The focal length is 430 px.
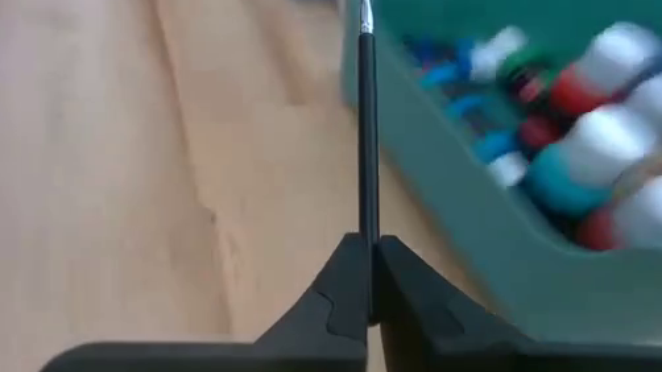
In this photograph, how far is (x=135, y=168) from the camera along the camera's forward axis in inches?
9.46

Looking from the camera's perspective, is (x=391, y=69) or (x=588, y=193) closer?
(x=588, y=193)

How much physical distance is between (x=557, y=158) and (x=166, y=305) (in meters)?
0.19

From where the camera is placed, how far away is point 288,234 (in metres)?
0.23

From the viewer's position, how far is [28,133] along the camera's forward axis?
0.24 m

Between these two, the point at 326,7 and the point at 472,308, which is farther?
the point at 326,7

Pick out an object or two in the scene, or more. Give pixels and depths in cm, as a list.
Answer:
- thin dark brush (368, 111): 13.6 cm

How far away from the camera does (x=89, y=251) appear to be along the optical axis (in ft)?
0.68

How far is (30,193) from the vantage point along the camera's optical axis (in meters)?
0.22

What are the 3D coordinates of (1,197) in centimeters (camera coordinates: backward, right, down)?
(-21.6, -16.8, 0.6)

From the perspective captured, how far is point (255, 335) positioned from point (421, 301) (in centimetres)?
14.4

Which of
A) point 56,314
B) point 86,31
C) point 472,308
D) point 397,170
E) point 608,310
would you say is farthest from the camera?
point 86,31

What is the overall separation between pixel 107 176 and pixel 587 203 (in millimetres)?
237

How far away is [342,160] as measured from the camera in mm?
269

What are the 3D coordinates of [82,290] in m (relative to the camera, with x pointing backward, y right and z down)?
(-0.196, -0.115, 0.049)

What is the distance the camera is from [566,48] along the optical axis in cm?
30.7

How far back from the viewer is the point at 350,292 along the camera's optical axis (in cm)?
7.4

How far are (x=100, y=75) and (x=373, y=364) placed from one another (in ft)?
0.80
